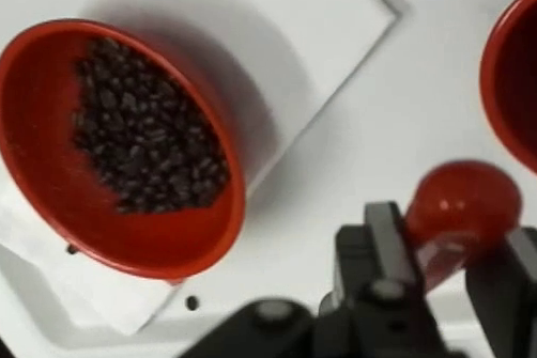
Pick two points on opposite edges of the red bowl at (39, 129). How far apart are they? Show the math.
True size ≈ 15.4 cm
Edges: (13, 40), (222, 257)
Size in pixels = sqrt((222 - 13)^2 + (257 - 40)^2) = 301 px
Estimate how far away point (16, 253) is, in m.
0.579
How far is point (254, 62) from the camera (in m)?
0.413
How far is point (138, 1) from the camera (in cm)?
42.2
